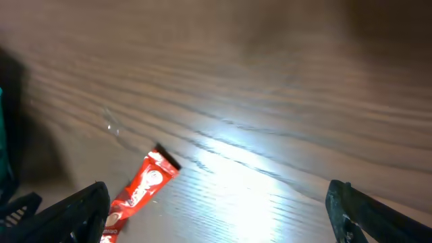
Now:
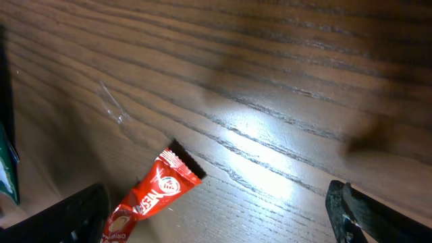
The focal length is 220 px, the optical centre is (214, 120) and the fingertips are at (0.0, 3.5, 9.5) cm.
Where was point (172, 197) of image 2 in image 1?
[157, 187]
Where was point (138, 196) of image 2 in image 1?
[129, 191]
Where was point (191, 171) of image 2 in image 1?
[170, 164]
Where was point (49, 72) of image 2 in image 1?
[62, 101]
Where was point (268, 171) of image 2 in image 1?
[231, 161]
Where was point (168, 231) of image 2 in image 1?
[151, 221]
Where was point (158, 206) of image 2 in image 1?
[146, 197]
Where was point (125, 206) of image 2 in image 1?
[118, 201]
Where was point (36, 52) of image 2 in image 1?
[54, 87]
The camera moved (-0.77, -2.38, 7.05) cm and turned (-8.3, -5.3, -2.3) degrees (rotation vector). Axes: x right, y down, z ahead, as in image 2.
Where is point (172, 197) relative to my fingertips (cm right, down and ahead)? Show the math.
Match in image 1: (157, 187)
Lens distortion: small
Corrected for the turn = (157, 187) rotated by (8.3, 5.3, 2.3) degrees = (178, 151)
Parallax in y = 151 - 197 = -46 px
Pixels from centre = 151 - 120 = 31 px
Depth = (focal length · move down - pixels from centre · move ahead) / parallax = (220 · (-2.38) - 31 · 7.05) / (-46) = (-523.6 - 218.55) / (-46) = -742.15 / (-46) = 16.1 cm
Right of the camera = (x - centre x) · depth / focal length = (172 - 214) · 16.1 / 220 = -3.1 cm
Down from the camera = (y - centre y) · depth / focal length = (197 - 120) · 16.1 / 220 = 5.6 cm
Offset = (right, down, depth) - fingertips = (-3.1, 5.6, 16.1) - (0.0, 3.5, 9.5) = (-3.1, 2.1, 6.6) cm
Between the fingers? no
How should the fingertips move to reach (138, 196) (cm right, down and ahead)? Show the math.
Match in image 1: (129, 191)
Lens distortion: small
Corrected for the turn = (129, 191) rotated by (8.3, 5.3, 2.3) degrees = (152, 153)
Parallax in y = 153 - 196 = -43 px
Pixels from centre = 153 - 120 = 33 px
Depth = (focal length · move down - pixels from centre · move ahead) / parallax = (220 · (-2.38) - 33 · 7.05) / (-43) = (-523.6 - 232.65) / (-43) = -756.25 / (-43) = 17.6 cm
Right of the camera = (x - centre x) · depth / focal length = (138 - 214) · 17.6 / 220 = -6.1 cm
Down from the camera = (y - centre y) · depth / focal length = (196 - 120) · 17.6 / 220 = 6.1 cm
Offset = (right, down, depth) - fingertips = (-6.1, 6.1, 17.6) - (0.0, 3.5, 9.5) = (-6.1, 2.6, 8.1) cm
Between the fingers? no
